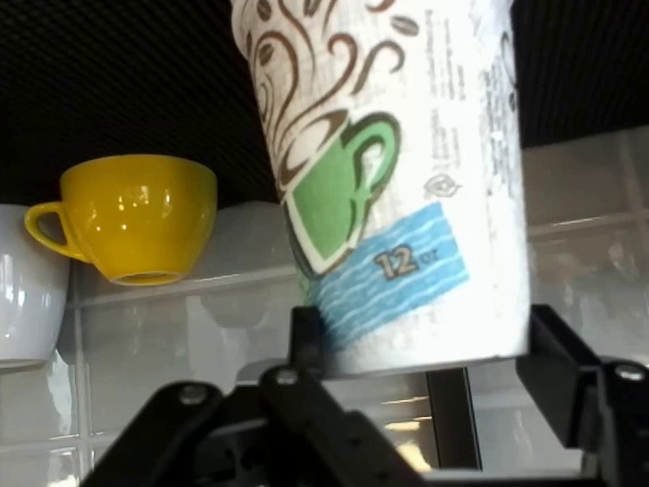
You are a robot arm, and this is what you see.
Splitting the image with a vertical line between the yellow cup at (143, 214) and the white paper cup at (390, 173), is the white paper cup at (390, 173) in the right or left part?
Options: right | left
right

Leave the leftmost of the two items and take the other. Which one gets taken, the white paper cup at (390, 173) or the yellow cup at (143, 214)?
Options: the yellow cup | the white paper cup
the white paper cup

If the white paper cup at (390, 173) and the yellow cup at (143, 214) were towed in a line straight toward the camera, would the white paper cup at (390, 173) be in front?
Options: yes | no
yes

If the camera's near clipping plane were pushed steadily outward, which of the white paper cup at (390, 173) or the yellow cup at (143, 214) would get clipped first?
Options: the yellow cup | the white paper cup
the white paper cup

